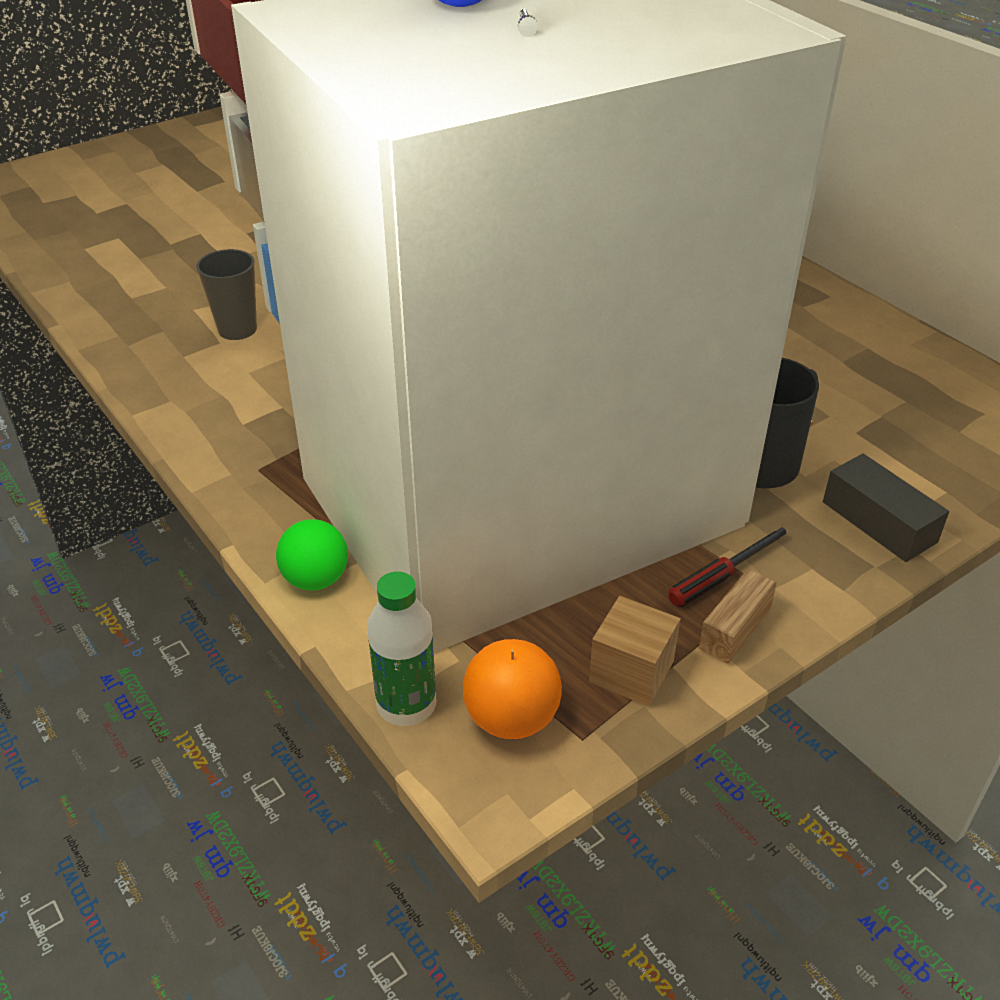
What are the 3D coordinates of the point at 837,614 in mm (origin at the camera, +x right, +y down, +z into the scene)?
(313, 106, 1042)

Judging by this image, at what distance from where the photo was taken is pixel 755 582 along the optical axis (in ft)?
3.335

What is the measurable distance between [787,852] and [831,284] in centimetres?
87.4

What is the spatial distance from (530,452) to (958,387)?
0.653 metres

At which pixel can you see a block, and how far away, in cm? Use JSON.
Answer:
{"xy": [737, 616], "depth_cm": 98.6}

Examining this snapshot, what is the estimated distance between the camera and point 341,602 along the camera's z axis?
1.053 meters

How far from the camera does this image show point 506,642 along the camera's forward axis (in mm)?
921

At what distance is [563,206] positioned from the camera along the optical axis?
2.545 feet

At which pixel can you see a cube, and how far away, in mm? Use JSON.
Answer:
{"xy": [633, 650], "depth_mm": 932}

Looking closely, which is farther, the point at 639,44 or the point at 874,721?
the point at 874,721

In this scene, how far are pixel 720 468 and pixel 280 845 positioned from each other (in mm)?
1060

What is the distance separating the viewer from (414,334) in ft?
2.556

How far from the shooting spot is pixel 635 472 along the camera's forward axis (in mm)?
991

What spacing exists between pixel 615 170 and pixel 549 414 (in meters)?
0.201

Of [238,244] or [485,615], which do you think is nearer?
[485,615]

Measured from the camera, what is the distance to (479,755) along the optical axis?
3.035ft

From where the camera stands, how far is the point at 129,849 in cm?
175.0

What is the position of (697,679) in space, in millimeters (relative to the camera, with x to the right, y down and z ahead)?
(173, 157, 985)

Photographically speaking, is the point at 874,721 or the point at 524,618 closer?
the point at 524,618
